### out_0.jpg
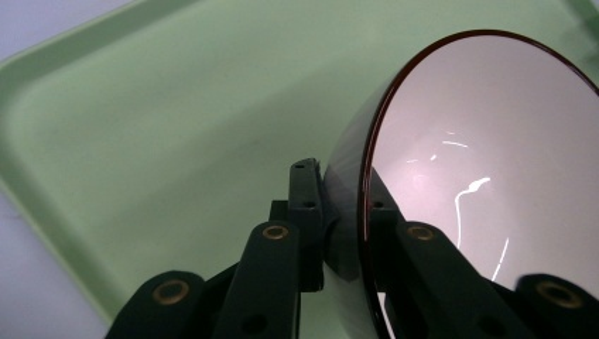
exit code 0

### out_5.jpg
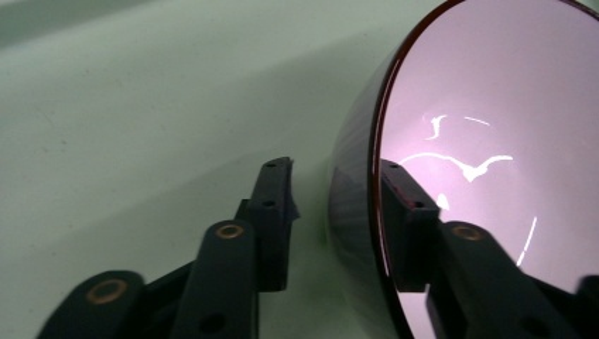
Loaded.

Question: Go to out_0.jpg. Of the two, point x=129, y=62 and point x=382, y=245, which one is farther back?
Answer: point x=129, y=62

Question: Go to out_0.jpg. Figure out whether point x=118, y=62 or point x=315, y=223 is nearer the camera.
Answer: point x=315, y=223

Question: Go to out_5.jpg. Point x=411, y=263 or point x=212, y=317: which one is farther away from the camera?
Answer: point x=411, y=263

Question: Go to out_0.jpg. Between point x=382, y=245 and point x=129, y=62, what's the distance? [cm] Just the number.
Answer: 17.2

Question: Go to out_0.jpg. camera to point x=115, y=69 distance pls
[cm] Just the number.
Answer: 17.0

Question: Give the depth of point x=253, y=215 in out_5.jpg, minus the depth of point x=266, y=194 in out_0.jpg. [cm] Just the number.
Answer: -11.8

